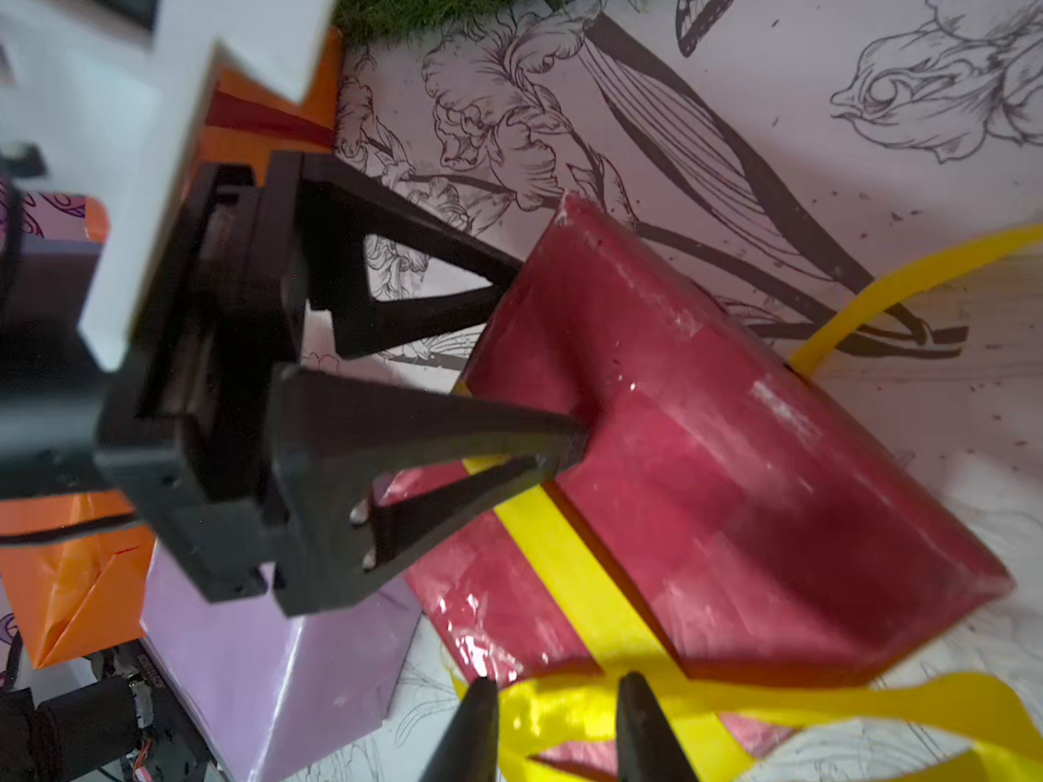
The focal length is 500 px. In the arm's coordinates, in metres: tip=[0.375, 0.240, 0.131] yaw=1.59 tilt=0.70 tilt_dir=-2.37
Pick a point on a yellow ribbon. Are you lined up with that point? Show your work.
Yellow ribbon: at (572, 556)
Spot straight below the gripper: (639, 630)
Offset right in the picture: about -0.020 m
Offset up in the picture: about 0.015 m
Picture right, in the arm's axes = (cos(yaw), sin(yaw)) = (cos(1.59), sin(1.59)) = (-0.019, 1.000)
Picture up, in the arm's axes = (-sin(yaw), cos(yaw)) = (-1.000, -0.019)
Move = offset right * picture right + offset up * picture up = -0.020 * (-0.019, 1.000) + 0.015 * (-1.000, -0.019) = (-0.015, -0.020) m
Goal = tip + move = (0.375, 0.240) + (-0.015, -0.020) = (0.360, 0.220) m
Distance to move = sqrt((-0.015)^2 + (-0.020)^2) = 0.025 m
Lined up (within 0.02 m)? 0.025 >= 0.02, so no
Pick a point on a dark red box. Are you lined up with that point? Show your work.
Dark red box: at (743, 463)
Spot straight below the gripper: (639, 630)
Offset right in the picture: about 0.027 m
Offset up in the picture: about 0.041 m
Picture right, in the arm's axes = (cos(yaw), sin(yaw)) = (cos(1.59), sin(1.59)) = (-0.019, 1.000)
Picture up, in the arm's axes = (-sin(yaw), cos(yaw)) = (-1.000, -0.019)
Move = offset right * picture right + offset up * picture up = 0.027 * (-0.019, 1.000) + 0.041 * (-1.000, -0.019) = (-0.042, 0.026) m
Goal = tip + move = (0.375, 0.240) + (-0.042, 0.026) = (0.333, 0.266) m
Distance to move = sqrt((-0.042)^2 + 0.026^2) = 0.049 m
Lined up (within 0.02 m)? 0.049 >= 0.02, so no
